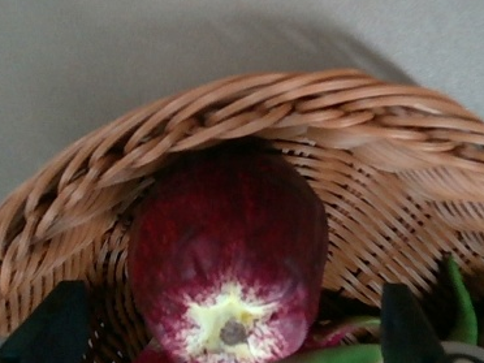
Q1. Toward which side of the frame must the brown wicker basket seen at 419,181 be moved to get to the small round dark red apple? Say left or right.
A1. left

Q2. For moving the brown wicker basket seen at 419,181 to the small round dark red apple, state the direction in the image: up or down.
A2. down

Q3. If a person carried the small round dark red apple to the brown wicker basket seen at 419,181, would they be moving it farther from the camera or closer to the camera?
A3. farther

